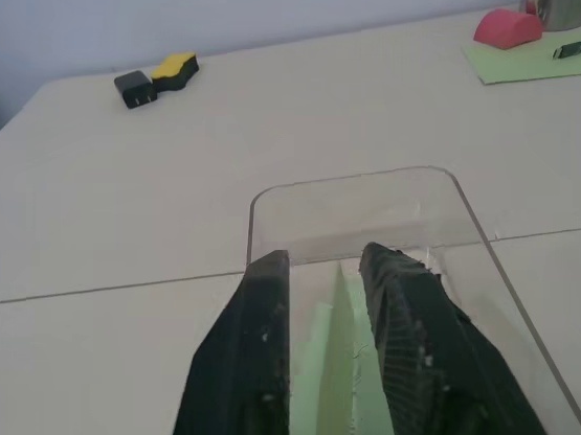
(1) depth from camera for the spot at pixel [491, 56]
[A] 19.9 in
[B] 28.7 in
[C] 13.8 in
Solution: A
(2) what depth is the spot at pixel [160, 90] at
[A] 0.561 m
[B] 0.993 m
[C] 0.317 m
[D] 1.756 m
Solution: A
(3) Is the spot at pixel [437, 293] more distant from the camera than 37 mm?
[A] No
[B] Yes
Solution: B
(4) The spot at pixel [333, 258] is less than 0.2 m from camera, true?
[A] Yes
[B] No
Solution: B
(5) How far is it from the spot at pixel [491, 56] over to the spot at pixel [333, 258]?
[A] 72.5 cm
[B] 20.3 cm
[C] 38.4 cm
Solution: C
